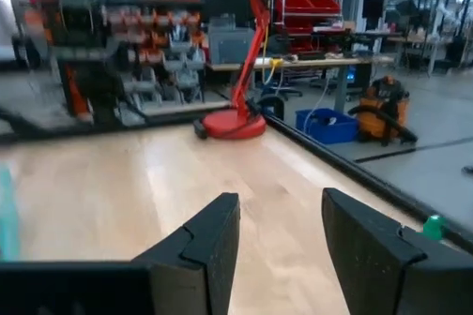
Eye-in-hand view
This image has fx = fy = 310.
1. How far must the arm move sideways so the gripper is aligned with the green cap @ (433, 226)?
4.2 inches right
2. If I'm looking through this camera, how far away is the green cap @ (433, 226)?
~7.6 inches
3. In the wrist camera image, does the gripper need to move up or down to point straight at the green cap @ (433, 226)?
down
